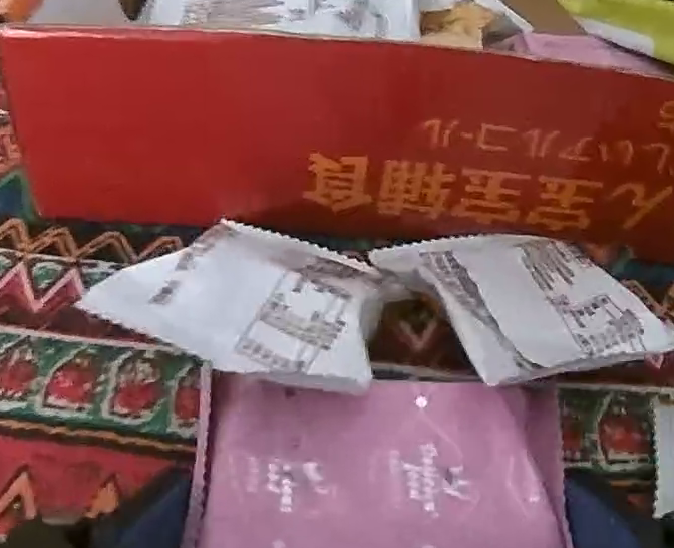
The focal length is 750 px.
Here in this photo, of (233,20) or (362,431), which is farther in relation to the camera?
(233,20)

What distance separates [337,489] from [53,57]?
13.0 centimetres

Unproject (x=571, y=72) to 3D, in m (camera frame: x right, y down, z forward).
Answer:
(0.058, -0.051, 0.178)

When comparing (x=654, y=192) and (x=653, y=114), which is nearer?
(x=653, y=114)

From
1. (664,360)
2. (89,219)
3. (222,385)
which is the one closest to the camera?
(222,385)

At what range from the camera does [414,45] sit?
0.18m

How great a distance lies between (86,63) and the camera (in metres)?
0.18

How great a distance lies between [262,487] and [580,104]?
124mm

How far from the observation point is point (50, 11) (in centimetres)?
20.5

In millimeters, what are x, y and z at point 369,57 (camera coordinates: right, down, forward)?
(8, -53, 179)

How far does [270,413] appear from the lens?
0.15 meters

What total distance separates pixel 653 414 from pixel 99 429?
0.477ft

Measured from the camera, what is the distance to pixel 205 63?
0.18m

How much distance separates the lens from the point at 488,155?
0.20 metres

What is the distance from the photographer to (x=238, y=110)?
0.19m

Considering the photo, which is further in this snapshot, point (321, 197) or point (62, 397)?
point (321, 197)

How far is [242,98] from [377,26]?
0.05 meters

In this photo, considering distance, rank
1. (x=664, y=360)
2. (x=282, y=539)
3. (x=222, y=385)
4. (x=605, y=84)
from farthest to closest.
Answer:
1. (x=664, y=360)
2. (x=605, y=84)
3. (x=222, y=385)
4. (x=282, y=539)

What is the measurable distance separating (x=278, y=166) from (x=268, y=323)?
61mm

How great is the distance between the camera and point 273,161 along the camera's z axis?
20.6 centimetres

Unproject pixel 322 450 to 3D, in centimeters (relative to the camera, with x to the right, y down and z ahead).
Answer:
(-0.3, 3.5, 14.7)

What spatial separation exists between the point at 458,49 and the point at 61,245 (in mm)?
131

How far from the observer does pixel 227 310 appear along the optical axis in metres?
0.16
